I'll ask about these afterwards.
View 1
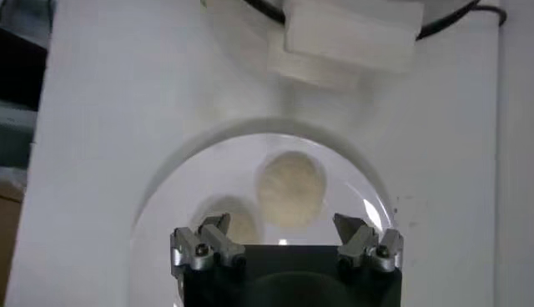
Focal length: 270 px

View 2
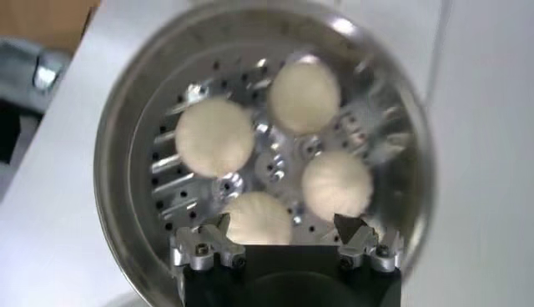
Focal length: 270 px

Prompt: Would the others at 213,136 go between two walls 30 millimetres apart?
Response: no

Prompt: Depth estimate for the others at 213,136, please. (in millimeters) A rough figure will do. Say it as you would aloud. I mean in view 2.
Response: two hundred forty-seven millimetres

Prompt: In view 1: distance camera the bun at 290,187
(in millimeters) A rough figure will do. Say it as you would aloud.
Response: three hundred thirty millimetres

